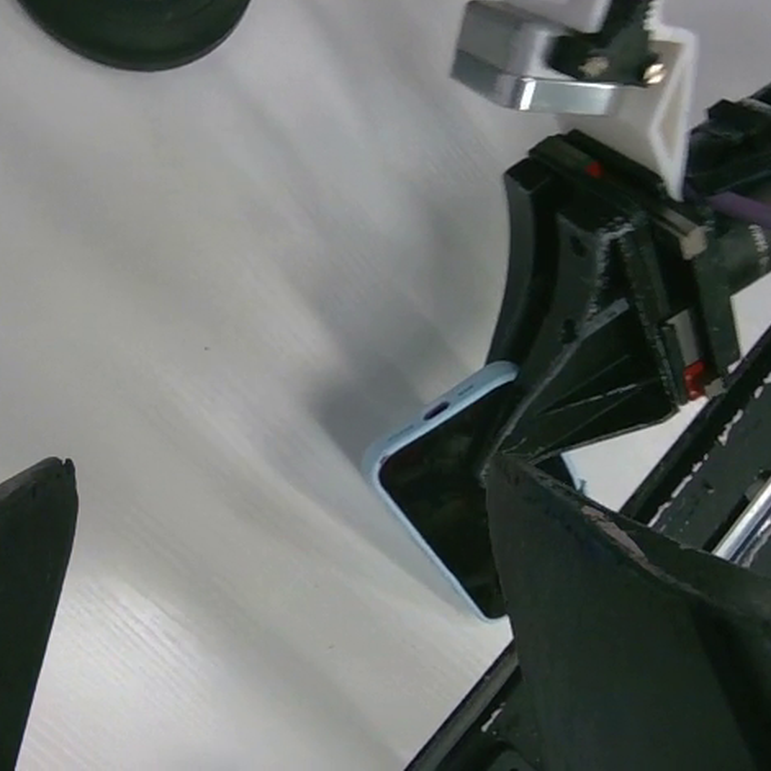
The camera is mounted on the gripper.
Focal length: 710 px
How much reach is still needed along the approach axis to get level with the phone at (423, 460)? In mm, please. 71 mm
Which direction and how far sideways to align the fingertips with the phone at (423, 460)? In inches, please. 2.2 in to the right
